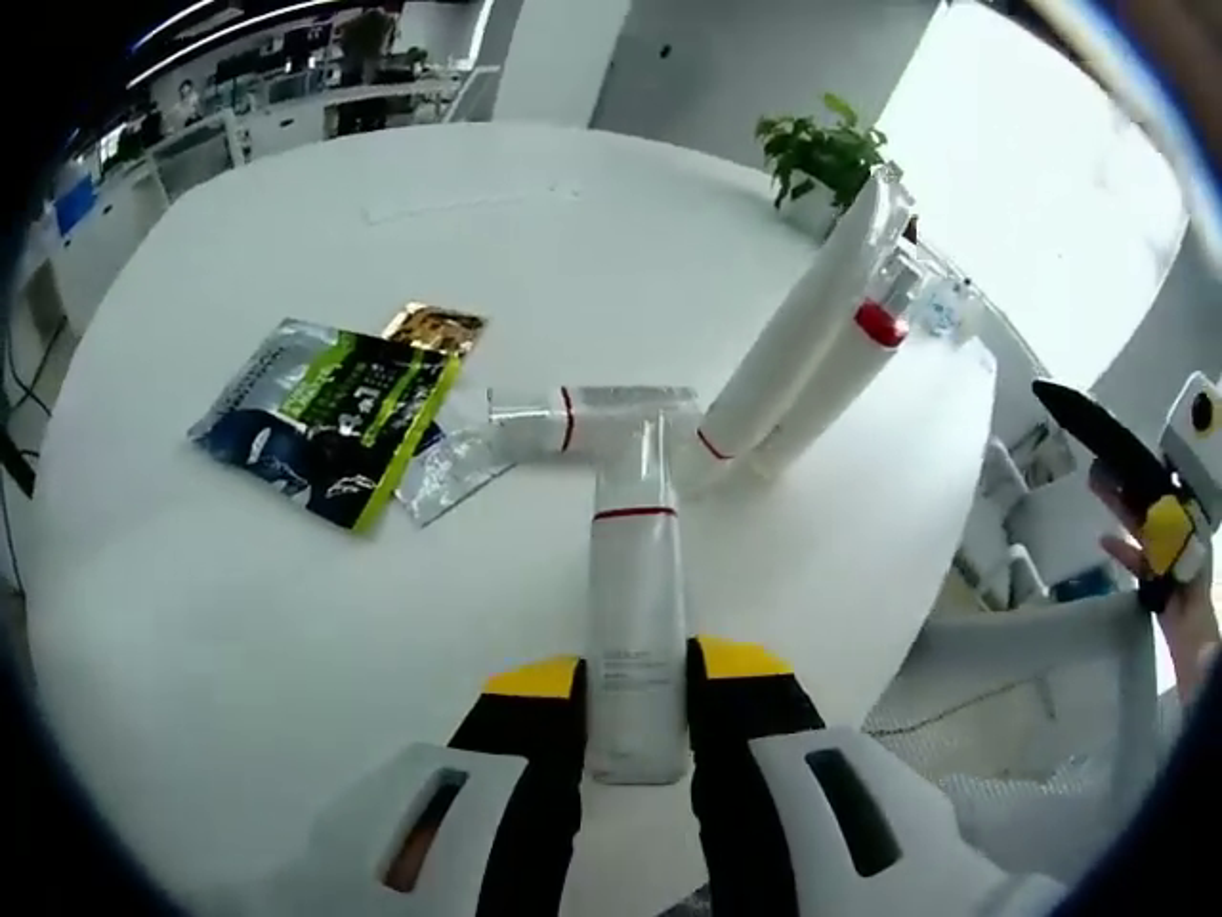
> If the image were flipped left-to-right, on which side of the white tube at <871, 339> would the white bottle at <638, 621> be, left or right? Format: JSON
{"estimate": "right"}
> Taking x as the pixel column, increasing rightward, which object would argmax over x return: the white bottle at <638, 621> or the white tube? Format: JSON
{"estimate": "the white tube"}
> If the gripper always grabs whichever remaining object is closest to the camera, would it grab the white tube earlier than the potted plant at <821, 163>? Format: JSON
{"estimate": "yes"}
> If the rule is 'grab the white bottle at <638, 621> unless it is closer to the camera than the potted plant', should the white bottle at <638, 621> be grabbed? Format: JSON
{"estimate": "no"}
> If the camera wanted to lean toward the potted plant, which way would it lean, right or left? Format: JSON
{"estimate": "right"}
